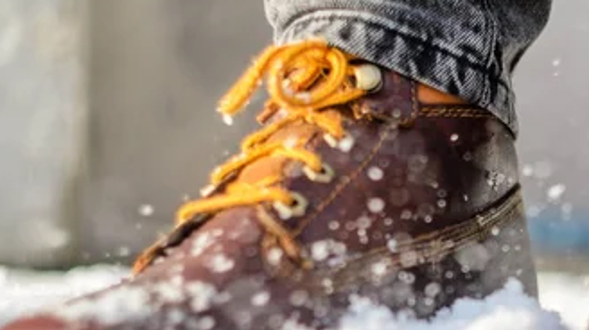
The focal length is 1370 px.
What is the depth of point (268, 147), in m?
0.66
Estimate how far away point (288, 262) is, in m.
0.62
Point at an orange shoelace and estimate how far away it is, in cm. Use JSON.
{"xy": [288, 104], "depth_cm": 66.5}
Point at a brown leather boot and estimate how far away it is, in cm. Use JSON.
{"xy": [298, 235], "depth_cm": 62.8}
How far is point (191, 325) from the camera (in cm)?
58.7
